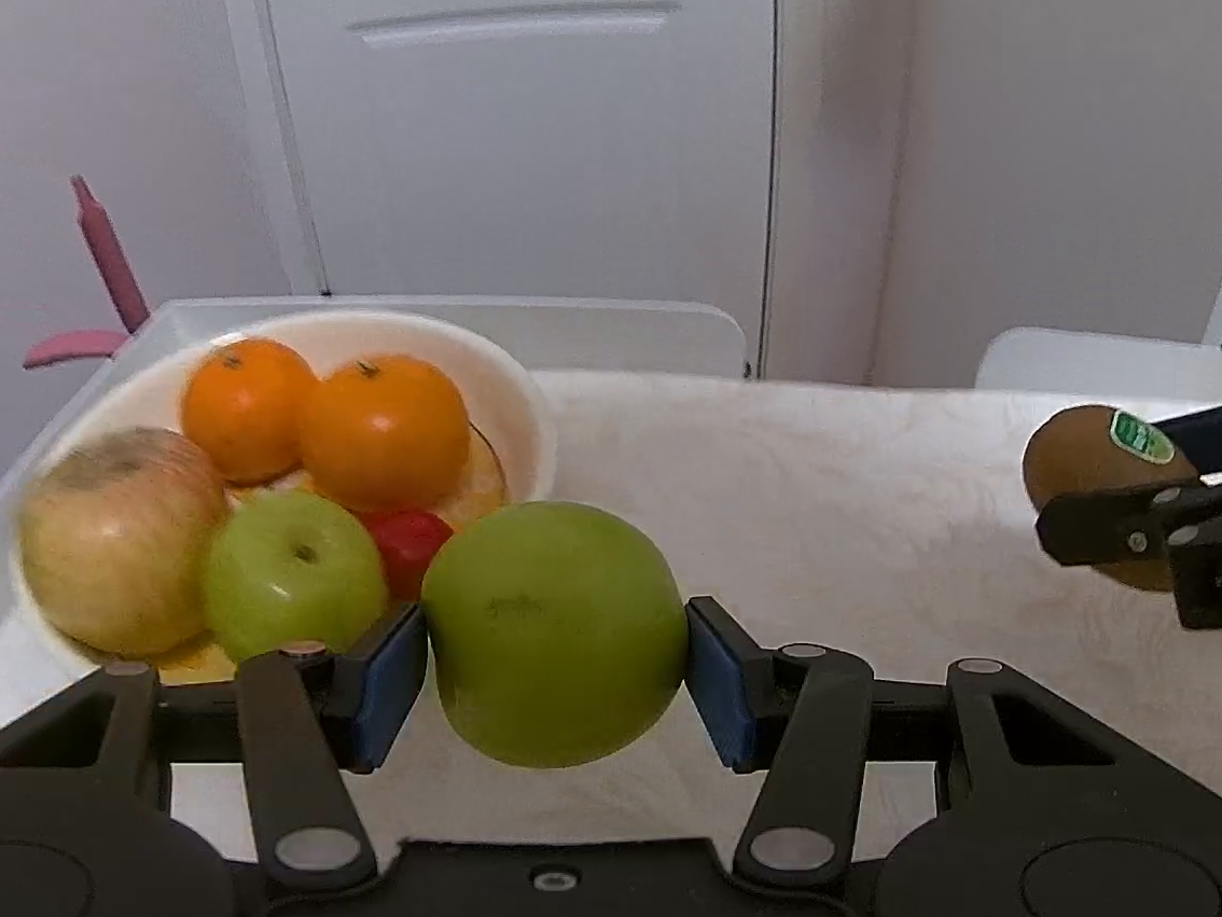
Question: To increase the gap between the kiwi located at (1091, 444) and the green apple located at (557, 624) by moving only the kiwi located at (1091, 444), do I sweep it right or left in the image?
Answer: right

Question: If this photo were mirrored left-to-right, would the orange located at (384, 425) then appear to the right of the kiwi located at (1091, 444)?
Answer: yes

